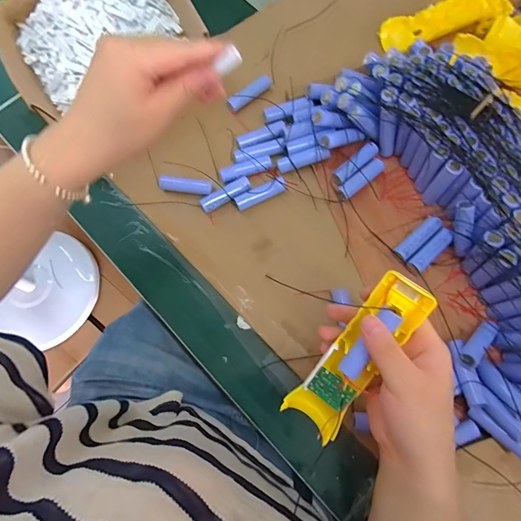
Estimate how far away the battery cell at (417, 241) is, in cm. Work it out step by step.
Edge pixels: (398, 256), (439, 217)
Actual span ≈ 6.5 cm
Span in pixels = √((439 − 398)² + (256 − 217)²) = 57 px
Focal length ≈ 360 px
Depth = focal length × actual span / span in pixels = 360 × 6.5 / 57 = 41.1 cm
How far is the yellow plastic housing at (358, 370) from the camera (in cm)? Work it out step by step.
Edge pixels: (418, 285), (309, 418)
Actual span ≈ 14.2 cm
Span in pixels = √((418 − 309)² + (418 − 285)²) = 172 px
Depth = focal length × actual span / span in pixels = 360 × 14.2 / 172 = 29.7 cm
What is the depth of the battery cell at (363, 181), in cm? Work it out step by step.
Edge pixels: (341, 195), (383, 162)
Actual span ≈ 6.7 cm
Span in pixels = √((383 − 341)² + (195 − 162)²) = 53 px
Depth = focal length × actual span / span in pixels = 360 × 6.7 / 53 = 45.5 cm
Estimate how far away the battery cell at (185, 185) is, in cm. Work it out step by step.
Edge pixels: (157, 182), (213, 188)
Actual span ≈ 7.1 cm
Span in pixels = √((213 − 157)² + (188 − 182)²) = 56 px
Depth = focal length × actual span / span in pixels = 360 × 7.1 / 56 = 45.6 cm
